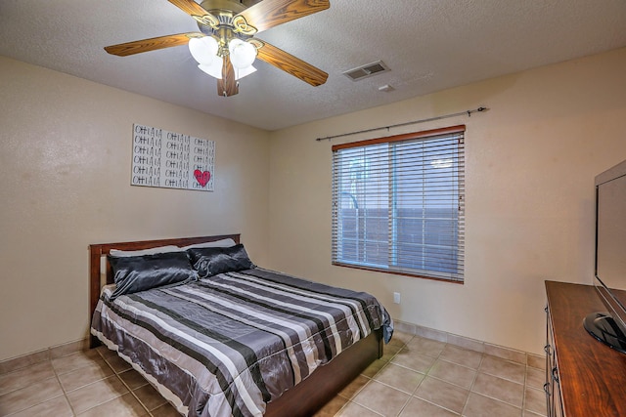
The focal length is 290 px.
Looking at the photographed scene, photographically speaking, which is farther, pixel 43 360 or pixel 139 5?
pixel 43 360

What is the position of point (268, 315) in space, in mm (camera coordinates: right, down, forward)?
(-314, 759, 2045)

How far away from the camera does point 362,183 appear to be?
3.49 metres

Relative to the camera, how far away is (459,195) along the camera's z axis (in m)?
2.81

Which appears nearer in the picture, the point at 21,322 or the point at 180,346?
the point at 180,346

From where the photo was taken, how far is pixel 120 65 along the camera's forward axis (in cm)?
241

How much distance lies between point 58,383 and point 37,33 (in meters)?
2.50

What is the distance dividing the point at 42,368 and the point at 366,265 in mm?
3097

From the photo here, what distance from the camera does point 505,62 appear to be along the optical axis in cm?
231

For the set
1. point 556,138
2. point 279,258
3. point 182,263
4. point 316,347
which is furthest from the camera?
point 279,258

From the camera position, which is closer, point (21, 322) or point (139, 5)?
point (139, 5)

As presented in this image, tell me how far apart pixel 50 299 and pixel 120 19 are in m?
2.34

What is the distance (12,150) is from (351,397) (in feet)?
10.6

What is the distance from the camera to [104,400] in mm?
1952

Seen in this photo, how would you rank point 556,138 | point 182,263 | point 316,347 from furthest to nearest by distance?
1. point 182,263
2. point 556,138
3. point 316,347

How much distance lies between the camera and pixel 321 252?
3848 millimetres

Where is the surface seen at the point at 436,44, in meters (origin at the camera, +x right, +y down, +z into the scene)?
(0.89, -1.18, 2.08)

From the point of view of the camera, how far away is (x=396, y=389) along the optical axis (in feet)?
6.95

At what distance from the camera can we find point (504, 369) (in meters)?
2.38

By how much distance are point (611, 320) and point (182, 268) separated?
312 centimetres

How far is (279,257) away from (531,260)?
302 centimetres

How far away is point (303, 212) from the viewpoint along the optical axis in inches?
159

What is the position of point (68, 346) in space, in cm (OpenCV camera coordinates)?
(-218, 123, 258)
